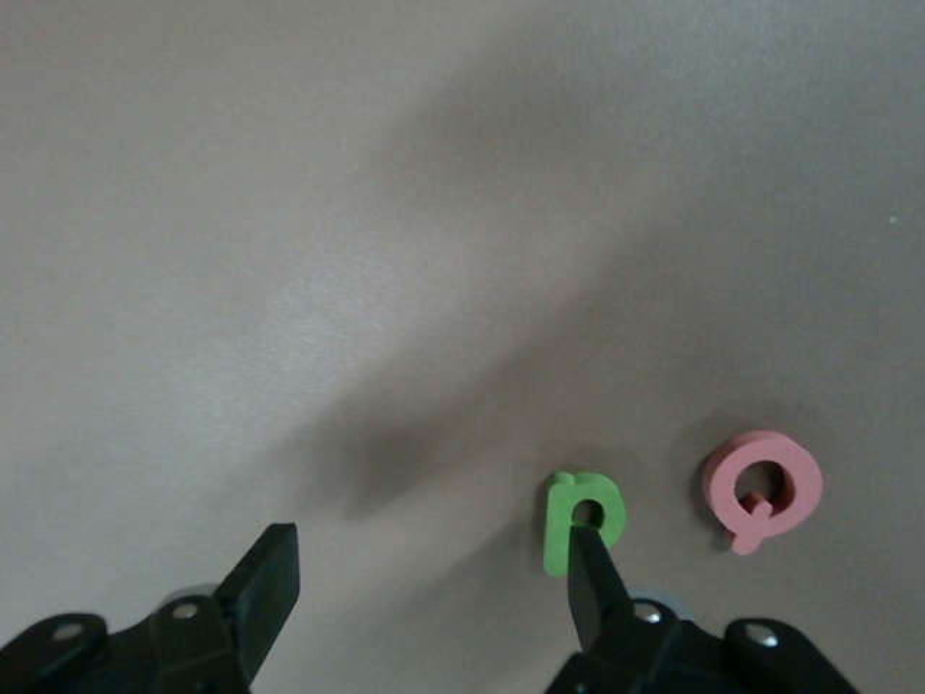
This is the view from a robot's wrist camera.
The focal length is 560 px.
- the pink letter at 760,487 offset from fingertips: right by 103 millimeters, up by 19 millimeters, forward by 13 millimeters
